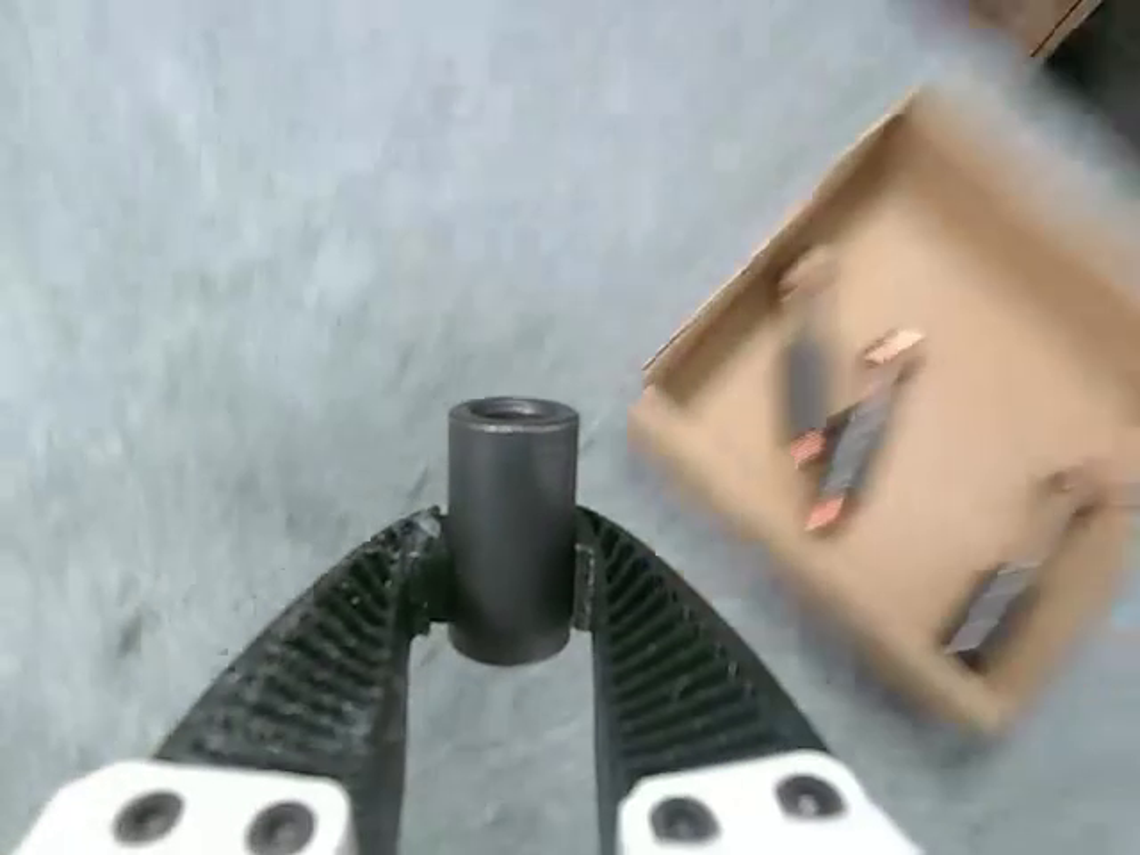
- Estimate the upright sleeve's real width, not how big it looks in the image.
1. 2.0 centimeters
2. 1.0 centimeters
- 1
- Depth check: which is nearer the camera, the cardboard box or the upright sleeve?
1. the upright sleeve
2. the cardboard box
- 1
- Give me a length estimate for the upright sleeve.
1. 2.0 centimeters
2. 4.2 centimeters
- 2
